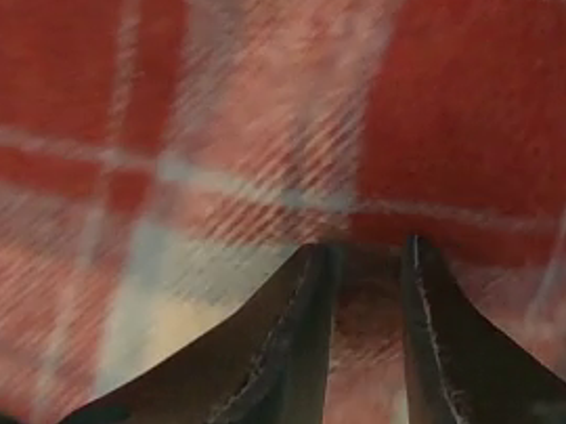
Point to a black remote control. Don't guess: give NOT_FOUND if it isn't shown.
NOT_FOUND
